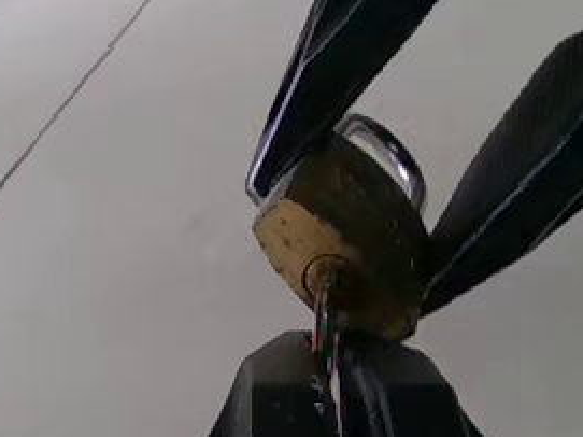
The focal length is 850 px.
> Give the depth of the key at (323, 323) relative to the camera. Report lengths in centimeters. Tell me briefly.
Roughly 9.1cm from the viewpoint.
> How far is the point at (295, 145) from me, looking through this camera? Report lengths in centimeters. Tell me briefly.
Somewhere near 10.5cm.
> Compute the depth of the point at (403, 22) in camera coordinates. Report lengths in centimeters. Tell me briefly.
Roughly 10.9cm.
> Report the point-to-point distance between the key at (323, 323) and the point at (403, 22). Report lengths in centimeters. Tell me briefly.
approx 4.2cm
